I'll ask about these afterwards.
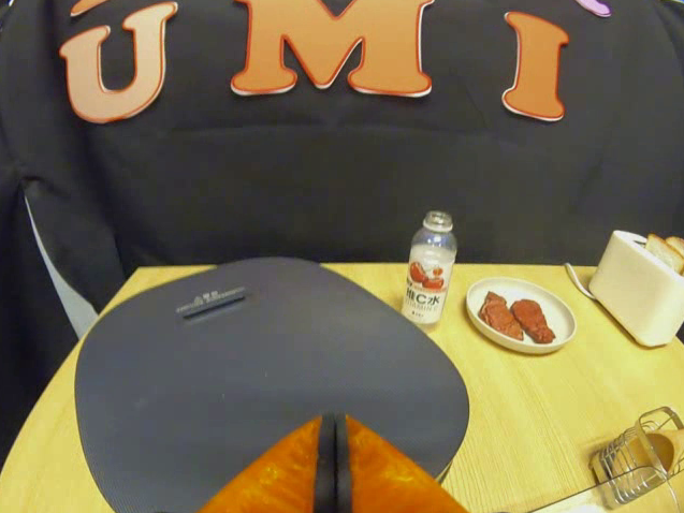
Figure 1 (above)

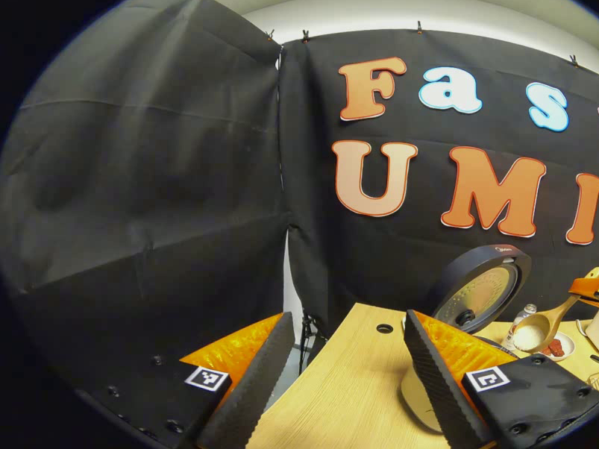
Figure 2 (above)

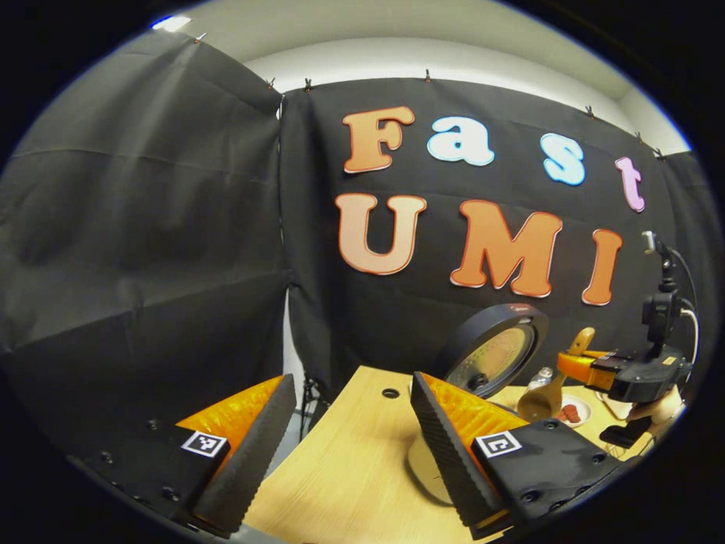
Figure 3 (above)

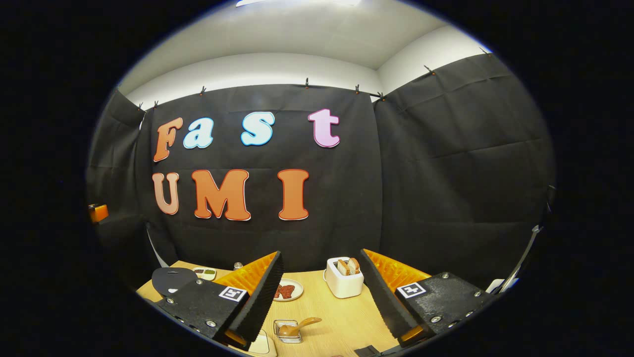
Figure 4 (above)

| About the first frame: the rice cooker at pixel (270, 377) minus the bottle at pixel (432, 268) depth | -0.277 meters |
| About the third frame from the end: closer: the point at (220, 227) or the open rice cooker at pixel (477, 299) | the open rice cooker at pixel (477, 299) |
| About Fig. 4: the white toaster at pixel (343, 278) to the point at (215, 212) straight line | 0.760 meters |
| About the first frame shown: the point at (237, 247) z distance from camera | 0.754 meters |
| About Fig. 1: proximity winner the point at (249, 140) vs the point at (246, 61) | the point at (246, 61) |
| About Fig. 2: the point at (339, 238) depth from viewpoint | 1.018 meters |
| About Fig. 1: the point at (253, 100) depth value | 0.572 meters |
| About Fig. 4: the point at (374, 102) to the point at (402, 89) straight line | 0.305 meters |
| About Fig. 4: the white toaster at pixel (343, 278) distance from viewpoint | 0.492 meters |
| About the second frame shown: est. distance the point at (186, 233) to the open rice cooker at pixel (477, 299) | 0.701 meters |
